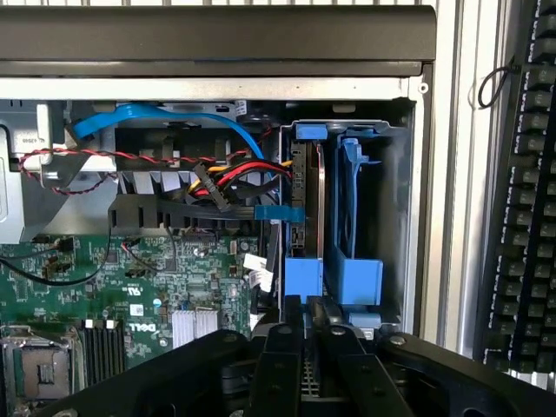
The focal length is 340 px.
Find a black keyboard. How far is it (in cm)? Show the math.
Position in the image: (516, 325)
Edges: (514, 57), (514, 369)
Apparent size = 369 − 57 = 312 px
Physical size ≈ 30.2 cm
Distance from the camera = focal length × physical size / apparent size = 340 × 30.2 / 312 = 32.9 cm
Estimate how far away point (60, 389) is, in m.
0.350
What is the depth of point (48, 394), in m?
0.351
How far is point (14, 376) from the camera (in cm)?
35.0
